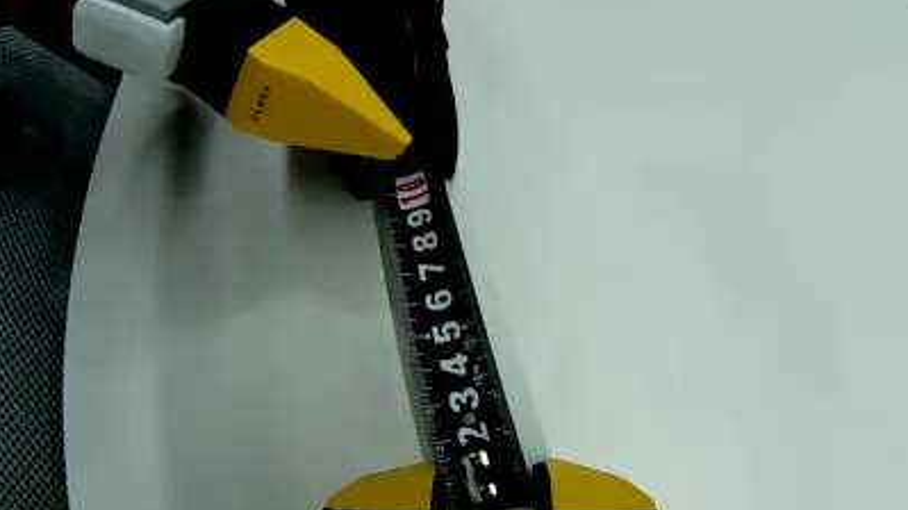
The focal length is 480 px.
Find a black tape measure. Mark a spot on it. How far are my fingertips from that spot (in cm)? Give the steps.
Where the fingertips would meet: at (507, 443), depth ~ 12.5 cm
Black tape measure: at (454, 379), depth ~ 11.6 cm
Ahead = object depth - fingertip depth = 11.6 - 12.5 = -0.9 cm
Right of the fingertips ~ -1.4 cm
Down from the fingertips ~ -2.3 cm
Distance = sqrt(ahead**2 + right**2 + down**2) = sqrt((-0.9)**2 + (-1.4)**2 + (-2.3)**2) = 2.8 cm
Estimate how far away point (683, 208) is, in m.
0.16
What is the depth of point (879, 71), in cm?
20.1
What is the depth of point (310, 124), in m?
0.13
